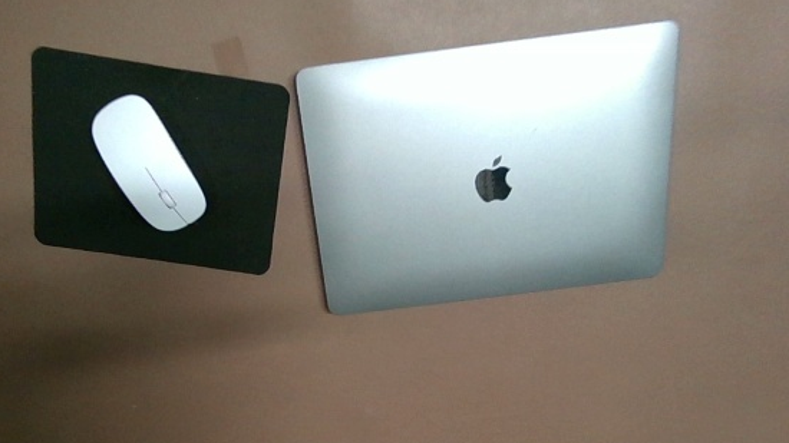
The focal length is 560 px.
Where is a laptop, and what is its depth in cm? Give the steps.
Position in the image: (491, 169)
Edges: (311, 193), (670, 147)
Size in pixels = √((670 − 311)² + (193 − 147)²) = 362 px
Real size ≈ 30.1 cm
Distance from the camera = focal length × real size ÷ size in pixels = 560 × 30.1 ÷ 362 = 46.6 cm
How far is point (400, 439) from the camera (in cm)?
55.6
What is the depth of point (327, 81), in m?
0.44
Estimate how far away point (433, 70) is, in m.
0.44
